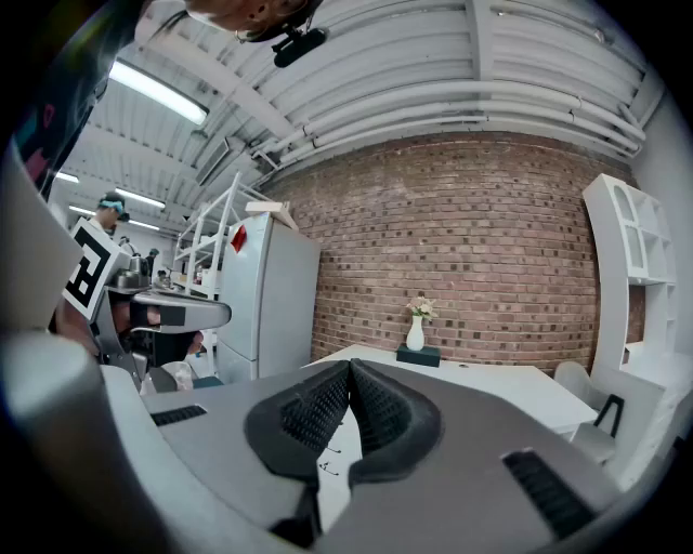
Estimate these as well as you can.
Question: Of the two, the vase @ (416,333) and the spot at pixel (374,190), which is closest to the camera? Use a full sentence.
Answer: In this photo, of the vase @ (416,333) and the spot at pixel (374,190), the one closer to the camera is the vase @ (416,333).

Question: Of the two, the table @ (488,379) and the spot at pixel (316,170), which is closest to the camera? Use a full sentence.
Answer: In this photo, of the table @ (488,379) and the spot at pixel (316,170), the one closer to the camera is the table @ (488,379).

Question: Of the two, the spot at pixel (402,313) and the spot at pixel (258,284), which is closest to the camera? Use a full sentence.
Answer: In this photo, of the spot at pixel (402,313) and the spot at pixel (258,284), the one closer to the camera is the spot at pixel (258,284).

